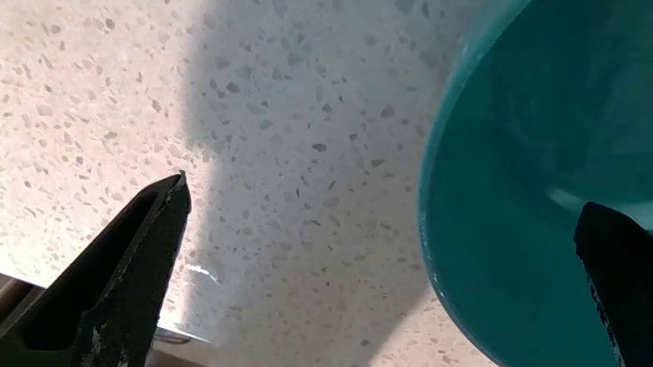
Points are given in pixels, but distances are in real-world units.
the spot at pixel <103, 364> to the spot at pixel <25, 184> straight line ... 14.6 centimeters
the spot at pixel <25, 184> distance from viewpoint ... 19.9 centimeters
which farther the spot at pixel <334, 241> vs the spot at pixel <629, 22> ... the spot at pixel <334, 241>
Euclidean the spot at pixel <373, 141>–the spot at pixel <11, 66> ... 12.0 centimeters
